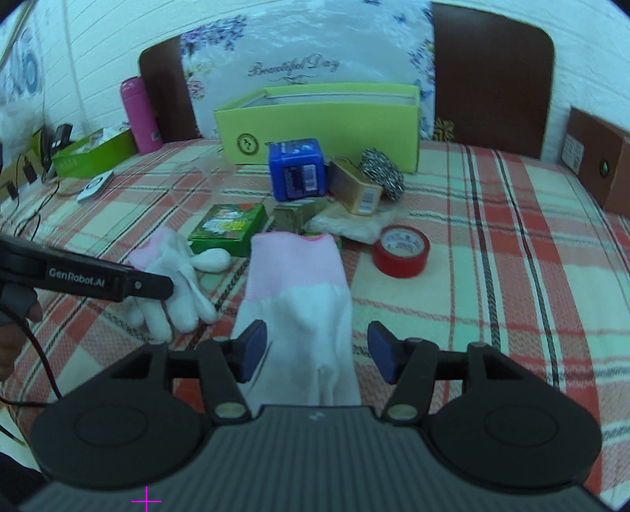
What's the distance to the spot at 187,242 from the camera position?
0.263 meters.
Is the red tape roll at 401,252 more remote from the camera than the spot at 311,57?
No.
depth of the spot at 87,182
0.517 meters.
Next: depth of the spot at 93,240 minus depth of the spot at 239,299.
0.100 meters.
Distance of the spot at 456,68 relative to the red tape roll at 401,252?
0.359 meters.
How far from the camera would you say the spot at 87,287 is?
0.123 meters.
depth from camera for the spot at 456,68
0.358 meters.
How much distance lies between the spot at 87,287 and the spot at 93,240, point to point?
0.274 meters.
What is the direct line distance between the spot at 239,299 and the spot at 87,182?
0.595 meters.
